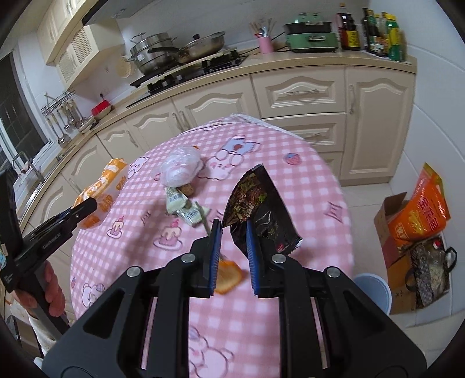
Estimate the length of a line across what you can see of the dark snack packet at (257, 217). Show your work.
Physical size ≈ 4.7 cm
Endpoints: (230, 231), (284, 204)
Apparent size = sqrt((284 - 230)^2 + (231 - 204)^2) = 60 px
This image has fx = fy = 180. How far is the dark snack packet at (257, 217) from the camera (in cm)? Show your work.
Distance = focal length * physical size / apparent size = 180 * 4.7 / 60 = 14.1 cm
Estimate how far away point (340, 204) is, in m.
0.200
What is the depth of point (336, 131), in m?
0.743
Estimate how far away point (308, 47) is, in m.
0.594
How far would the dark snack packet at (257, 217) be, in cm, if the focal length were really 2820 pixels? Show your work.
Distance = focal length * physical size / apparent size = 2820 * 4.7 / 60 = 220.9 cm
